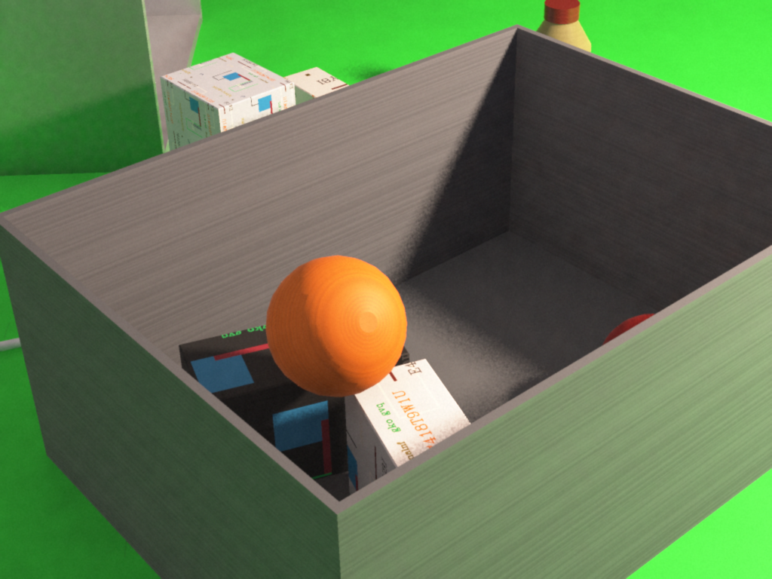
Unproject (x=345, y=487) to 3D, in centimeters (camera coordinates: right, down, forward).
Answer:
(-2.4, 11.6, 71.4)

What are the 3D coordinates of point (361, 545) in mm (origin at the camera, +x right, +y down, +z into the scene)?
(-10, 101, 479)

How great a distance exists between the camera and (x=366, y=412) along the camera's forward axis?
0.638 meters

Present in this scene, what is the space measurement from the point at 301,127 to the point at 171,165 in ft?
0.310

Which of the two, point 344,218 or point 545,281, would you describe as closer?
point 344,218

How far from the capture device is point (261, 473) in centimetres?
50.1

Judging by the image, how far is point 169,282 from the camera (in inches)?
29.40

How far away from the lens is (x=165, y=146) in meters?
1.064

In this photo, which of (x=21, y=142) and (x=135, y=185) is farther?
(x=21, y=142)

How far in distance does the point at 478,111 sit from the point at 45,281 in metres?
0.365

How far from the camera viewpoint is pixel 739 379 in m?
0.643

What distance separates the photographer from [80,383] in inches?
25.27

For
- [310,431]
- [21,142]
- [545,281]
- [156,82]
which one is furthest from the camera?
[156,82]

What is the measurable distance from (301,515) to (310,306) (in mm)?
147

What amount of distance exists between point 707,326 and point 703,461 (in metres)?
0.099

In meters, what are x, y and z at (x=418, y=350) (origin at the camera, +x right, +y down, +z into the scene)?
(0.022, 0.042, 0.823)

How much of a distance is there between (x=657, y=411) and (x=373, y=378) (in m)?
0.143

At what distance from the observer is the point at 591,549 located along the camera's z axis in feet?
2.010

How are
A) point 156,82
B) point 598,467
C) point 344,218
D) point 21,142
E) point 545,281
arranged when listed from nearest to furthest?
1. point 598,467
2. point 344,218
3. point 545,281
4. point 21,142
5. point 156,82

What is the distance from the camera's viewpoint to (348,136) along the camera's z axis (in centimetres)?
79.5

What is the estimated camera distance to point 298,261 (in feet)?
2.668

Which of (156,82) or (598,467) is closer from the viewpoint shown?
(598,467)

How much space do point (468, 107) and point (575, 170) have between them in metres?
0.089
